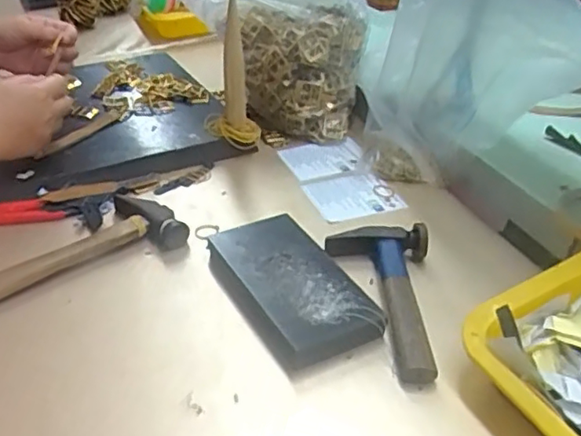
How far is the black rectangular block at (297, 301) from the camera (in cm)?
49.6
